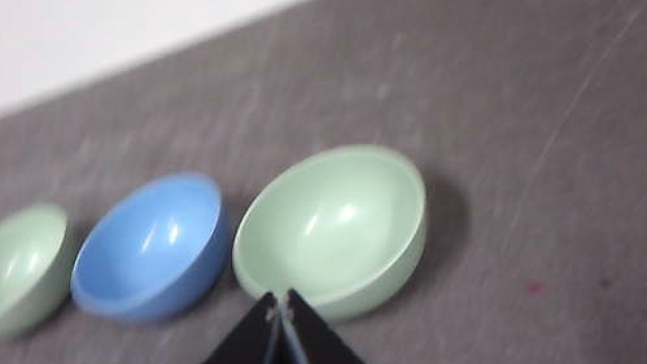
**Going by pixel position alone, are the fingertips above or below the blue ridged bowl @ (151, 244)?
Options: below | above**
below

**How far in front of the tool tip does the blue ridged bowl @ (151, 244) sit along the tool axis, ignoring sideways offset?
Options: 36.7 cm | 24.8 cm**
36.7 cm

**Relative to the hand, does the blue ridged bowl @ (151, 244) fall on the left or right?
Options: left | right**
left

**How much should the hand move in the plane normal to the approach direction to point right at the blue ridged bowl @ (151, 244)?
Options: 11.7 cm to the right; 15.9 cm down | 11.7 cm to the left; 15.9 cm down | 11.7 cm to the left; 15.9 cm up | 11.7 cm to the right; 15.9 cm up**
11.7 cm to the left; 15.9 cm down

